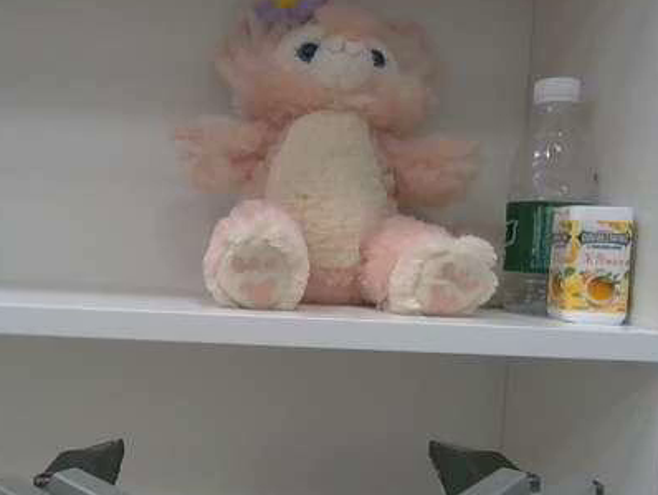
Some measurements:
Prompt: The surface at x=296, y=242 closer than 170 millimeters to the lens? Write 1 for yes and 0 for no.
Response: 0

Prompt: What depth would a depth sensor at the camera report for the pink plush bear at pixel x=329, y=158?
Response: Approx. 512 millimeters

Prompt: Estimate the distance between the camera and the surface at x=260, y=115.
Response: Approx. 547 millimeters

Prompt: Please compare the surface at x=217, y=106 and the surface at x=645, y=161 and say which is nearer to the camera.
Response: The surface at x=645, y=161

